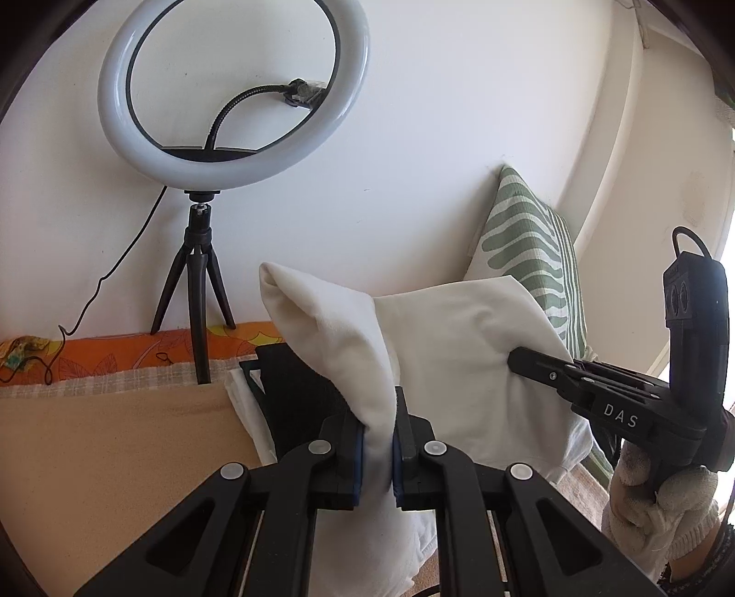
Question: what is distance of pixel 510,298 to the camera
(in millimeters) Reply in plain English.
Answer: It's roughly 197 millimetres from the lens.

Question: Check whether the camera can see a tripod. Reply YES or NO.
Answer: YES

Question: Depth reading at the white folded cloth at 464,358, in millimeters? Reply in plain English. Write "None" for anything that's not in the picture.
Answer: Roughly 182 millimetres from the viewpoint.

